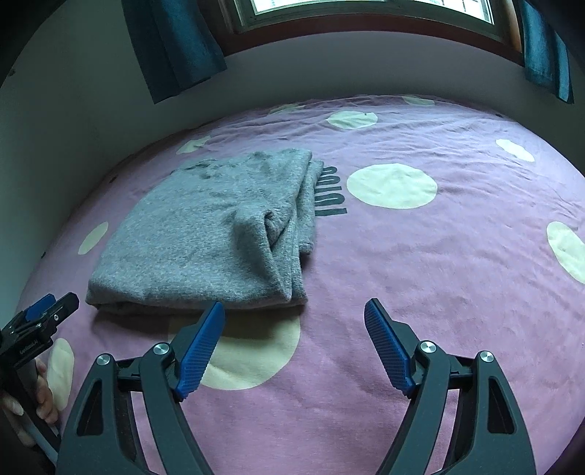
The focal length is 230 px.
pixel (262, 197) range from camera ... 220 mm
sensor-to-pixel (220, 154) distance ... 470 mm
pixel (430, 201)-to-pixel (133, 116) depth gap ... 464 mm
pixel (142, 135) vs pixel (271, 149) nearer ... pixel (271, 149)
pixel (239, 258) depth ... 171 mm
pixel (271, 149) ↔ pixel (430, 201) distance ... 305 mm
pixel (220, 154)–pixel (239, 258) distance ... 396 mm
